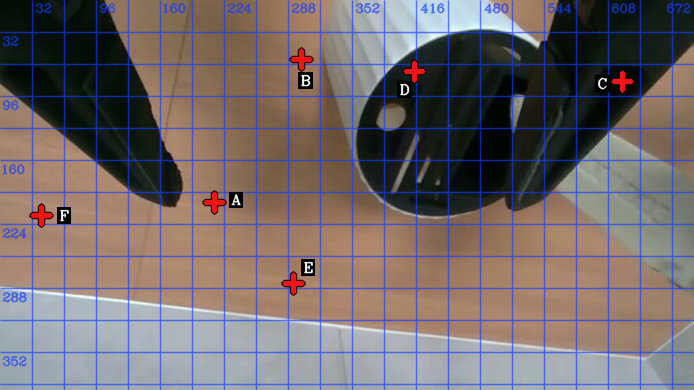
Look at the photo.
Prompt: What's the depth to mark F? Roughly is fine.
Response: approx. 0.54 m

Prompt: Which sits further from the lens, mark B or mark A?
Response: mark A

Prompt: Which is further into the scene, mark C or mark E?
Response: mark E

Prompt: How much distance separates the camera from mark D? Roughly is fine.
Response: approx. 0.26 m

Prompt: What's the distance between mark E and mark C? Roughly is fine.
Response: approx. 0.62 m

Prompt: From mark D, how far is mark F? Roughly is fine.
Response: approx. 0.51 m

